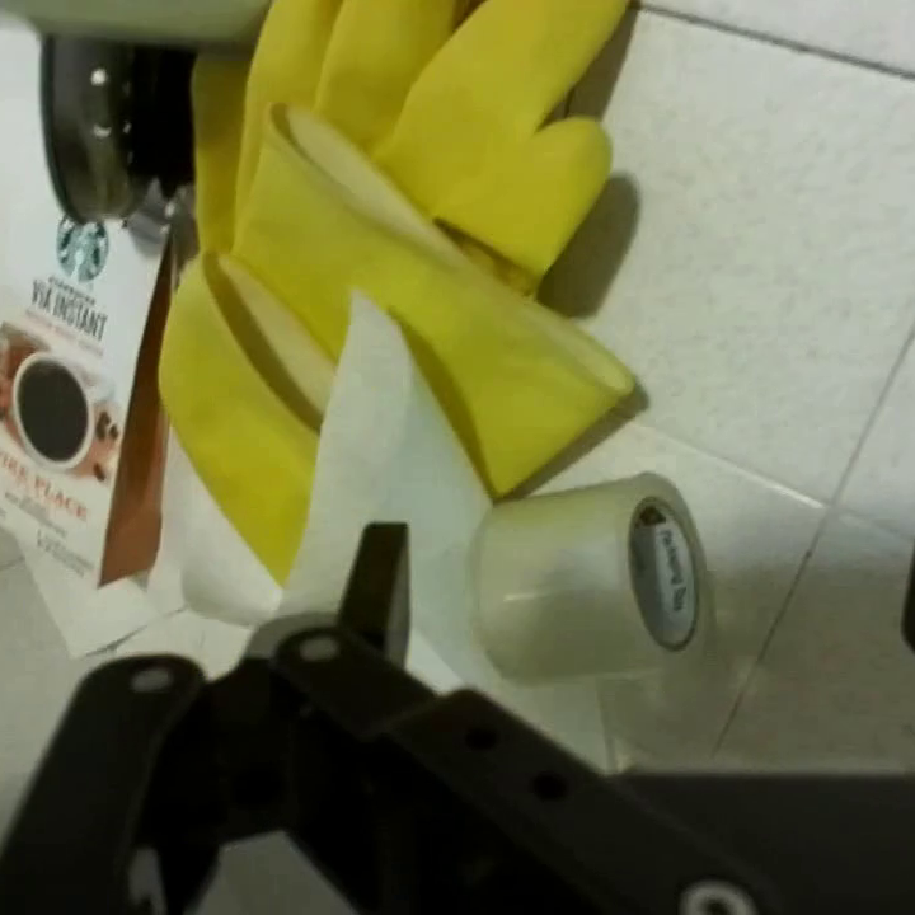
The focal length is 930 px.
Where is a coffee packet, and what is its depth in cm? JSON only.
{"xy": [52, 433], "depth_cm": 39.1}
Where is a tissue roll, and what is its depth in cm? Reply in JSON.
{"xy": [554, 591], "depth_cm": 24.7}
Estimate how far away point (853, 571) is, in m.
0.260
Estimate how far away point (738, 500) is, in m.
0.271
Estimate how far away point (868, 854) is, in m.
0.085
